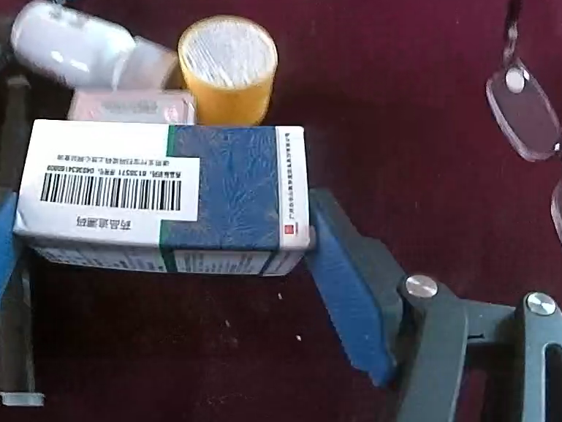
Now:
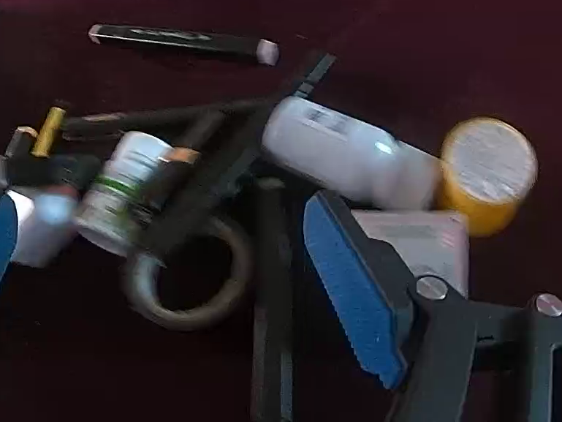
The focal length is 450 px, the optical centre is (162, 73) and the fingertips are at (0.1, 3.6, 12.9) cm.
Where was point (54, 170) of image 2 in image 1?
out of view
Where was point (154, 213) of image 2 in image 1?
out of view
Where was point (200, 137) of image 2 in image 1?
out of view
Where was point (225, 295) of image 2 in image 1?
out of view
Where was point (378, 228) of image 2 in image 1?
[102, 105]
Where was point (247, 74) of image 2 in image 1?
out of view
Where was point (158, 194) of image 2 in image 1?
out of view
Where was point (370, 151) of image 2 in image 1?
[104, 42]
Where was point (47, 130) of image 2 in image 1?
out of view
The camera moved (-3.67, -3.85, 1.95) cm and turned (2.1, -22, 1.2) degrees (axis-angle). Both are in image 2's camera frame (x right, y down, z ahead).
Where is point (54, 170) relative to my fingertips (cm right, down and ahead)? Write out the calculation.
Match in image 1: out of view, so can't triangulate
Depth ≈ 21.2 cm
Right of the camera ≈ -5.3 cm
Down from the camera ≈ 4.7 cm
From the fingertips = (right, down, depth) - fingertips = (-5.3, 4.7, 21.2) - (0.1, 3.6, 12.9) = (-5.4, 1.1, 8.3) cm
Would closing now pinch that exact spot? no
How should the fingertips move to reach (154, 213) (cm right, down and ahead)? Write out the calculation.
Match in image 1: out of view, so can't triangulate
Depth ≈ 18.9 cm
Right of the camera = (x - centre x) × depth / focal length = (154 - 162) × 18.9 / 450 = -0.3 cm
Down from the camera = (y - centre y) × depth / focal length = (213 - 73) × 18.9 / 450 = 5.9 cm
From the fingertips = (right, down, depth) - fingertips = (-0.3, 5.9, 18.9) - (0.1, 3.6, 12.9) = (-0.4, 2.3, 6.0) cm
Would closing now pinch that exact spot? no
